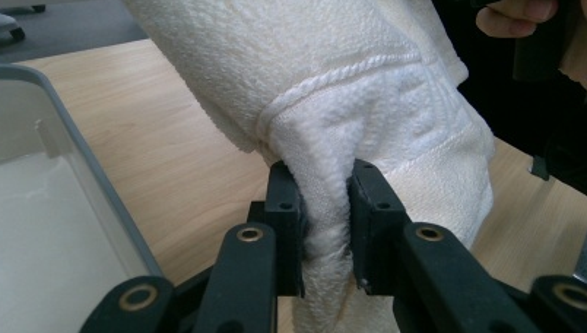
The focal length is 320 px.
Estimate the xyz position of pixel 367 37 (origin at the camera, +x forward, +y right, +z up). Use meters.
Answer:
(0.099, 0.023, 0.041)

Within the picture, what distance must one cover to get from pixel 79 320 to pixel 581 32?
0.36 metres

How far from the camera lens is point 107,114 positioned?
350 mm

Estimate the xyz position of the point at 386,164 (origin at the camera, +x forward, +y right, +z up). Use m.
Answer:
(0.110, 0.032, 0.001)

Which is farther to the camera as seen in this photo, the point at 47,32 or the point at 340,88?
the point at 47,32

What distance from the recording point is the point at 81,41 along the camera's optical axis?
1.52 meters

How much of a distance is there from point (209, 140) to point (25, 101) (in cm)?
16.0

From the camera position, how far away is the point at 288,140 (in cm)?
8.9

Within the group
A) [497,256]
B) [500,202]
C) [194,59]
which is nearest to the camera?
[194,59]

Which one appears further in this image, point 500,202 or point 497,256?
point 500,202

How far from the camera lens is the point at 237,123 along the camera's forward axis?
99 mm

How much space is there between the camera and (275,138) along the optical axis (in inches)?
3.59

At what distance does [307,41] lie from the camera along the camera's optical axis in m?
0.09

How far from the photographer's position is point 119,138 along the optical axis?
0.33m

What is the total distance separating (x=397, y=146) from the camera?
0.367 ft

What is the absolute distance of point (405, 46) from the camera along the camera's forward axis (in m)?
0.12

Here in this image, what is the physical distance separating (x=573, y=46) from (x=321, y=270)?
0.22 metres

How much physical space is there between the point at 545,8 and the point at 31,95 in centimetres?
36.2

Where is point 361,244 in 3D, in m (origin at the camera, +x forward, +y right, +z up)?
(0.082, 0.017, -0.020)

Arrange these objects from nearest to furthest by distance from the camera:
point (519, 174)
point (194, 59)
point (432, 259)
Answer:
1. point (432, 259)
2. point (194, 59)
3. point (519, 174)

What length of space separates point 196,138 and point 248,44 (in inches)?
10.92

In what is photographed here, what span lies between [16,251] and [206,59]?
0.801ft

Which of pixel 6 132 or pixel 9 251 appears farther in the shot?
pixel 6 132
